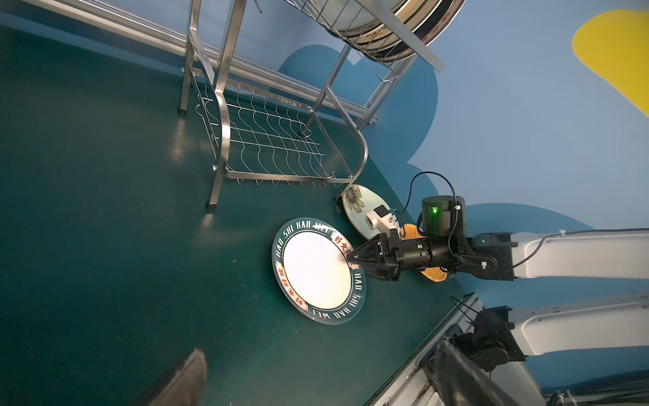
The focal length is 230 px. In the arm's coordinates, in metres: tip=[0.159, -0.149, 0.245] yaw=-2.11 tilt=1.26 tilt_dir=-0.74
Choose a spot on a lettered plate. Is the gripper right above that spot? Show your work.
Lettered plate: at (321, 282)
Going straight down, the gripper lands at: (202, 404)
Offset right in the picture: about 0.147 m
Offset up in the picture: about 0.171 m
Picture right, in the arm's axes = (cos(yaw), sin(yaw)) = (cos(-2.11), sin(-2.11)) = (-0.513, -0.858)
Picture up, in the arm's axes = (-sin(yaw), cos(yaw)) = (0.858, -0.513)
Move = offset right * picture right + offset up * picture up = 0.147 * (-0.513, -0.858) + 0.171 * (0.858, -0.513) = (0.071, -0.214) m
Goal = tip + move = (0.159, -0.149) + (0.071, -0.214) = (0.230, -0.363) m
Length of the move = sqrt(0.071^2 + (-0.214)^2) = 0.225 m
Lined up (within 0.02 m)? 0.225 >= 0.02, so no
